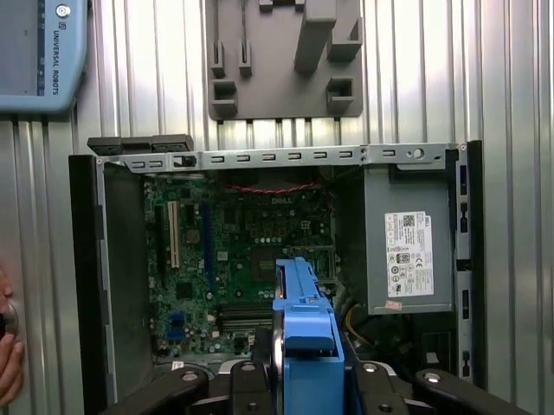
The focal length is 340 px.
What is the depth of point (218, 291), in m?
0.452
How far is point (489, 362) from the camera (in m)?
0.481
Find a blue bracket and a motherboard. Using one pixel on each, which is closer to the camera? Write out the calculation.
Blue bracket: at (312, 347), depth ≈ 11.8 cm
Motherboard: at (216, 235), depth ≈ 45.0 cm
Comparison: 11.8 < 45.0
Closer: blue bracket
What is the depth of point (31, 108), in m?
0.428
